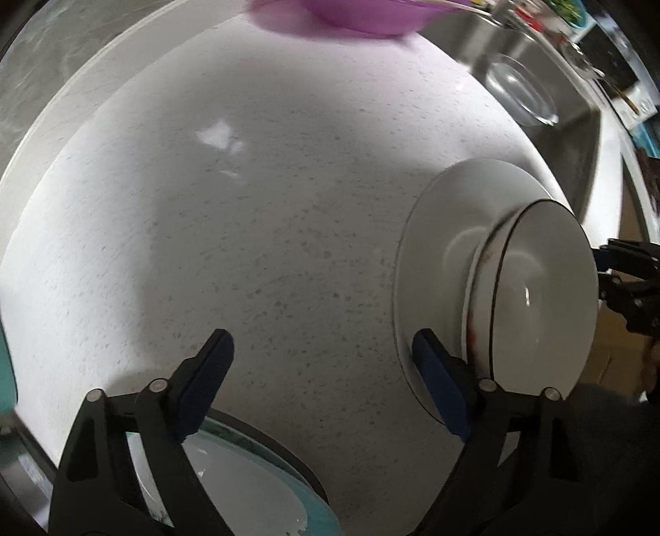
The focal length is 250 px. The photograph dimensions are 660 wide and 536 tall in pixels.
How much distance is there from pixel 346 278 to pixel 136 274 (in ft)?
0.437

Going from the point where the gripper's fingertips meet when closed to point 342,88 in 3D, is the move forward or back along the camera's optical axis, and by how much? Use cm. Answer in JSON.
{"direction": "forward", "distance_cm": 2.5}

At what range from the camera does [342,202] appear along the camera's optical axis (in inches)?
5.77

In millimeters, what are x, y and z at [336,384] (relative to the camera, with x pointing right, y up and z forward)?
(7, -68, 137)

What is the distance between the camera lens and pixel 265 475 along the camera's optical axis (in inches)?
4.38

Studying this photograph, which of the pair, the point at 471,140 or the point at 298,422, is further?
the point at 471,140

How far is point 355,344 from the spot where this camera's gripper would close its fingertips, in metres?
0.022

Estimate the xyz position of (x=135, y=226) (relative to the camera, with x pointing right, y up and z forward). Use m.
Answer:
(-0.125, 0.027, 0.135)

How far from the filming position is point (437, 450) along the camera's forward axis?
5.37 inches

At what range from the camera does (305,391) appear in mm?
135

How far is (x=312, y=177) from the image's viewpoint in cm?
14.7

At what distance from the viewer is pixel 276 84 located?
0.498 ft

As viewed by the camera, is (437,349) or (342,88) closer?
(437,349)

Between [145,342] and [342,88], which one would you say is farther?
[342,88]

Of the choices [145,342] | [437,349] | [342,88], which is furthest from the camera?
[342,88]

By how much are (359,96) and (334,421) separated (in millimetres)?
219

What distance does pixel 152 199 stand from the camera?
0.137m

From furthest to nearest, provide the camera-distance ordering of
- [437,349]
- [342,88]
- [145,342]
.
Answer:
[342,88]
[145,342]
[437,349]

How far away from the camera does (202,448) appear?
11.3cm

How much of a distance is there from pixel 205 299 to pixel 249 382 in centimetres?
5.4

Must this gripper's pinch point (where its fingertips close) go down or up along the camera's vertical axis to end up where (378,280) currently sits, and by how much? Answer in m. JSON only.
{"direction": "up", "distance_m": 0.027}

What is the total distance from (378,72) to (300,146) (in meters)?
0.102

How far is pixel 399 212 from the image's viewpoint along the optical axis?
149 mm

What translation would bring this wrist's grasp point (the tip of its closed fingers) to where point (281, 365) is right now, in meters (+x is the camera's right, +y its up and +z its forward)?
(-0.024, -0.021, 0.005)

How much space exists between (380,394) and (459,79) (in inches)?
10.77

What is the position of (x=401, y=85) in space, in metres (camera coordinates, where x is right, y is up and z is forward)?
(0.062, 0.145, 0.161)

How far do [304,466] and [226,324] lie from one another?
0.336ft
